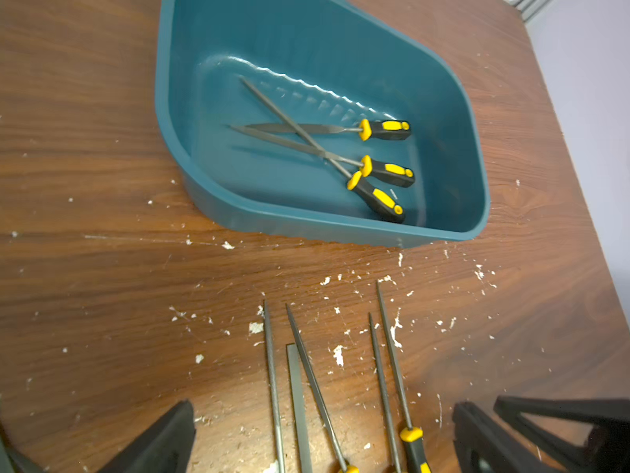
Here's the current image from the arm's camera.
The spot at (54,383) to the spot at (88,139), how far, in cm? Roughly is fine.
It's about 13 cm.

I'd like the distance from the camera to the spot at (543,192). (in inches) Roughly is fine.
Somewhere near 17 in.

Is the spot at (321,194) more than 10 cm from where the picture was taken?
Yes

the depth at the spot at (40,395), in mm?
The camera is 130 mm from the spot at (40,395).

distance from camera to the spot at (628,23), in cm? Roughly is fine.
About 47 cm from the camera.

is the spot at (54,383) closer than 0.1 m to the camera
No

